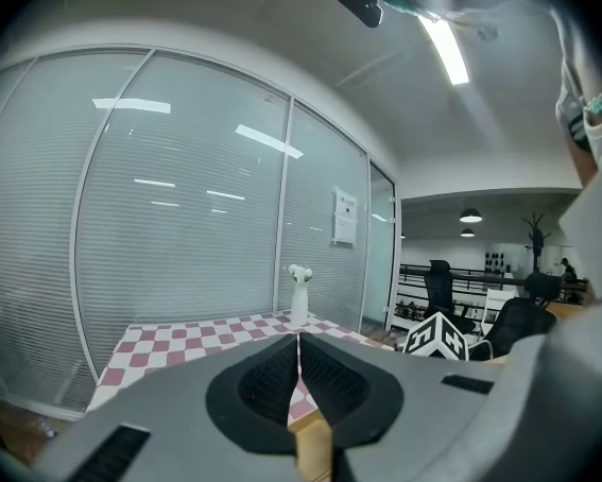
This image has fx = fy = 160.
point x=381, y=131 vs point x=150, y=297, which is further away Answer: point x=381, y=131
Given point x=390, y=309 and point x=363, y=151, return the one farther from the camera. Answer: point x=390, y=309
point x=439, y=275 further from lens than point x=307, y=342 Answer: yes
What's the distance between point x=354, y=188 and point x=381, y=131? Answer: 152 centimeters
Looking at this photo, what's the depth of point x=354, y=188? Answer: 153 centimeters
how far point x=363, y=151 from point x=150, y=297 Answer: 225 centimeters
